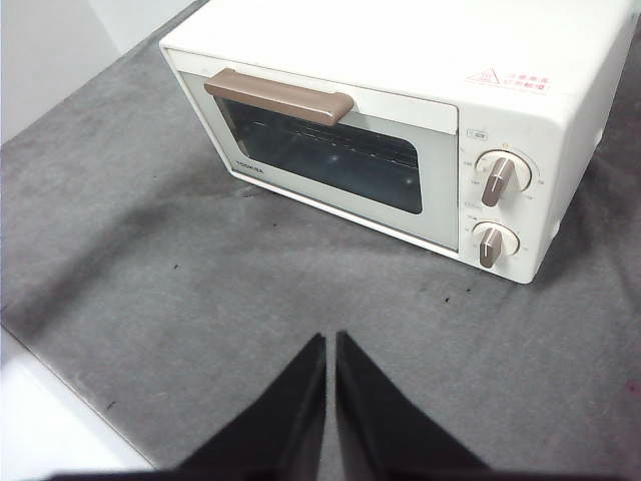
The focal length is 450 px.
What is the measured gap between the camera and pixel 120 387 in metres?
0.441

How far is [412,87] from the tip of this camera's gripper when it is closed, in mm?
226

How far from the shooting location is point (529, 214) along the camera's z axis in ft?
1.049

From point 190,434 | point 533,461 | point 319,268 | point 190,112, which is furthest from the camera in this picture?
point 190,112

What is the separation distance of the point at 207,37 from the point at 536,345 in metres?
0.389

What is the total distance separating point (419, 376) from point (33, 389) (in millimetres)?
386

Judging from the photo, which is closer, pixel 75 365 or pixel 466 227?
pixel 466 227

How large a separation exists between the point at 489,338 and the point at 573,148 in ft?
0.574

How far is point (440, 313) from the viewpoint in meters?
0.417

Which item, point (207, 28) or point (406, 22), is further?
point (207, 28)

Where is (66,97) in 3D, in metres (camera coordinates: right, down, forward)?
(-0.479, -0.259, 0.830)

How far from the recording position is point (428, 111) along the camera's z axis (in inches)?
11.92

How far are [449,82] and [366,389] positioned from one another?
251mm

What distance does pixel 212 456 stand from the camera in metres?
0.069

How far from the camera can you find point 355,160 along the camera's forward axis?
0.410 meters

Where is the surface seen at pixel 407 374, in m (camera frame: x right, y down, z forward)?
(0.068, 0.117, 0.390)

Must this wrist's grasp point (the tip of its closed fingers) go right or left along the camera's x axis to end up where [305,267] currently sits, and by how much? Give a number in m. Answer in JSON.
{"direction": "left", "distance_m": 0.025}

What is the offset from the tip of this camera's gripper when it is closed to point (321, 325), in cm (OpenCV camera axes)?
(-0.8, 5.4, 31.3)

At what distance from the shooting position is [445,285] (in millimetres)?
434

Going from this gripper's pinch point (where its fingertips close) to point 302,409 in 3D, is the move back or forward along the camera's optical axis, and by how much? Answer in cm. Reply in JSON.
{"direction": "back", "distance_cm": 4.2}

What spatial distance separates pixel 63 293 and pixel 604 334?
56.1 cm

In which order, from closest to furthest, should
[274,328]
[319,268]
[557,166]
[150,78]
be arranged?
[557,166] → [274,328] → [319,268] → [150,78]

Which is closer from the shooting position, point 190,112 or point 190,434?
point 190,434

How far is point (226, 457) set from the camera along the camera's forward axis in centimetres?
6.9

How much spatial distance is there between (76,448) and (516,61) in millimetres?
479

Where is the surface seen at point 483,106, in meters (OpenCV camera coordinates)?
(0.094, -0.081, 0.276)

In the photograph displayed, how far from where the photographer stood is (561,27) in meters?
0.300
